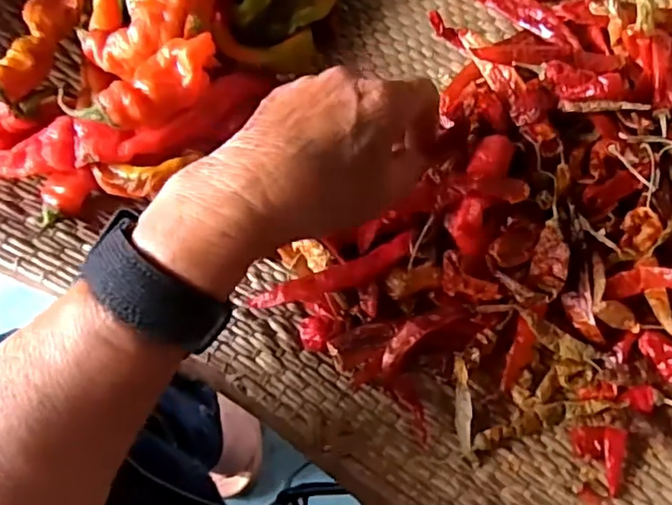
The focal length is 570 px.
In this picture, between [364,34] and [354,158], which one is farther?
[364,34]

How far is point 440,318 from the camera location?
33.3 cm

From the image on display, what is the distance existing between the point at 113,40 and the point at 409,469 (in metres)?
0.295

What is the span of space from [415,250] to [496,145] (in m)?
0.089

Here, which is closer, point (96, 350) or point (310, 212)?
point (96, 350)

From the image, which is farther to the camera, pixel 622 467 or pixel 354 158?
pixel 622 467

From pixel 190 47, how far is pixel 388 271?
0.168 m

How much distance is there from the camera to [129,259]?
0.734ft

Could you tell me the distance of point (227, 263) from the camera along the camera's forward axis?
231mm

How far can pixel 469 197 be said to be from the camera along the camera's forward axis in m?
0.330

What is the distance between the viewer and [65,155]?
1.155 feet

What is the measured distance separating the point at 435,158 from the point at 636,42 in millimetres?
173

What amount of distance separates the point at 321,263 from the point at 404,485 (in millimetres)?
133

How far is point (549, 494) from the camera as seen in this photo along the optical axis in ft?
1.032

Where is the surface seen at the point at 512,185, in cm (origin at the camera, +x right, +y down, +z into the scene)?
(10.8, -4.1, 33.6)

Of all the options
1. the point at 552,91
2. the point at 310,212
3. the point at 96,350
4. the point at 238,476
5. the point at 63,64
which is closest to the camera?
the point at 96,350

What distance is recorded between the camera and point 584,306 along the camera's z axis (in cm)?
32.1

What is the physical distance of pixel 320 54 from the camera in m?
0.412

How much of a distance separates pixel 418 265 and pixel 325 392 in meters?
0.089

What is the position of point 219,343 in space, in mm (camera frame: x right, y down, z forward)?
(-63, 50, 341)

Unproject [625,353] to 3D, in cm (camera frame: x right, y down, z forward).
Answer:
(17.5, 6.1, 32.7)

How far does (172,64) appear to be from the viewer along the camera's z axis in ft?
1.115

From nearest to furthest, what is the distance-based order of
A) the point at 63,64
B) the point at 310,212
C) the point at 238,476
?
the point at 310,212 → the point at 63,64 → the point at 238,476
